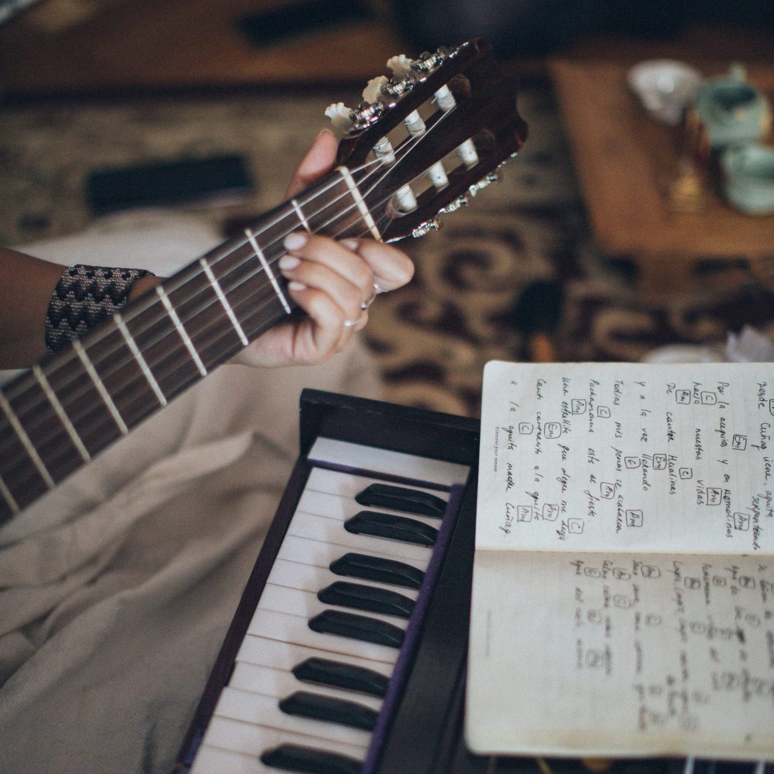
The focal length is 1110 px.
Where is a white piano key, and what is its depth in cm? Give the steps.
Position in the image: (269, 738)
Edge pixels: (207, 732), (365, 749)
Size in the image = sqrt((365 - 207)^2 + (749 - 732)^2) = 159 px
True size: about 9.0 cm
Depth = focal length * true size / size in the image = 1110 * 9.0 / 159 = 62.8 cm
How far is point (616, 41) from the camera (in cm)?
186.8
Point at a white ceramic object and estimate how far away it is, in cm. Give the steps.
Position in the image: (664, 87)
Edge pixels: (630, 70), (691, 101)
Size in the image = sqrt((691 - 630)^2 + (101 - 70)^2) = 68 px
True size: about 8.5 cm
Depth = focal length * true size / size in the image = 1110 * 8.5 / 68 = 138.8 cm
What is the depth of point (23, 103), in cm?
168.5
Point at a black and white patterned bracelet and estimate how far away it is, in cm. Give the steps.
Position in the image: (86, 300)
Edge pixels: (46, 333), (143, 268)
Size in the image = sqrt((143 - 46)^2 + (333 - 268)^2) = 117 px
True size: about 8.1 cm
Depth = focal length * true size / size in the image = 1110 * 8.1 / 117 = 76.8 cm
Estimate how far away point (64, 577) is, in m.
0.804
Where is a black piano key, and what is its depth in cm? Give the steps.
Position in the image: (329, 710)
Edge pixels: (281, 700), (375, 719)
Size in the image = sqrt((375 - 281)^2 + (719 - 700)^2) = 96 px
True size: about 5.5 cm
Depth = focal length * true size / size in the image = 1110 * 5.5 / 96 = 63.6 cm
